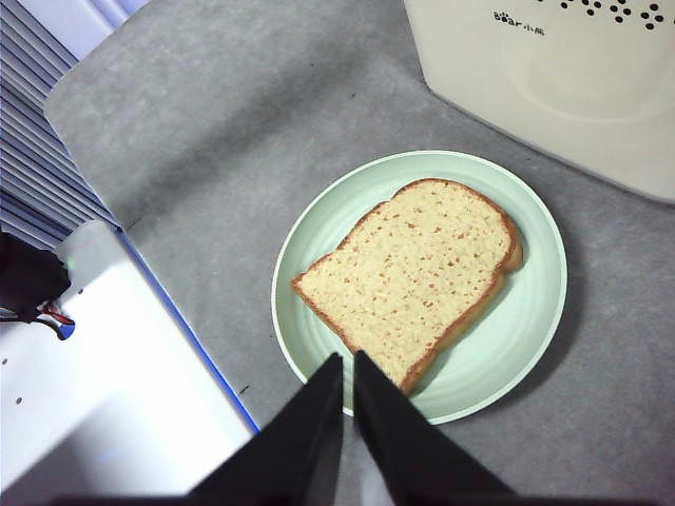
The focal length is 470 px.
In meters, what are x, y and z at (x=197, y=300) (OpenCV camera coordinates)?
(-0.126, 0.042, 0.406)

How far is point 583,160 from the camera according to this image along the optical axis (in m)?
0.310

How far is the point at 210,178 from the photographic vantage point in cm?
47.0

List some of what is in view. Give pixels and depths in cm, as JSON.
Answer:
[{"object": "bread", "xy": [411, 274], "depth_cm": 32.0}, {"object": "plate", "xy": [527, 328], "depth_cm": 30.1}]

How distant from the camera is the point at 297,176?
43.3 cm

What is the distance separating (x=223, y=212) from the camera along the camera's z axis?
443 millimetres

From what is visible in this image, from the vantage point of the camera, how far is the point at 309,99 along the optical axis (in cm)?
47.2

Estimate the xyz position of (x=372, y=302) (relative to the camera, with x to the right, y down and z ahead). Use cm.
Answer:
(1.8, 3.4, 32.0)

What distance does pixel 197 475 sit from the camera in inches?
13.18

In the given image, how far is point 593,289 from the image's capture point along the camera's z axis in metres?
0.301

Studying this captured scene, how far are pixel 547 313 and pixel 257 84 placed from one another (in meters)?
0.375

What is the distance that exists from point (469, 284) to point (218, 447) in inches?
8.25

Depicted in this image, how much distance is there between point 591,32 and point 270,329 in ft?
0.920

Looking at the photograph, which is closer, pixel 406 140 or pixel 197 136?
pixel 406 140

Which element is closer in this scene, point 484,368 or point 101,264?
point 484,368

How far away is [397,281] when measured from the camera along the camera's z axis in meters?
0.321

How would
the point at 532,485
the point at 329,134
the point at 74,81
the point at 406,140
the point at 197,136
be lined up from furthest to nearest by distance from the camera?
the point at 74,81 > the point at 197,136 > the point at 329,134 > the point at 406,140 > the point at 532,485

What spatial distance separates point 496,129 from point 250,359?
0.259 meters
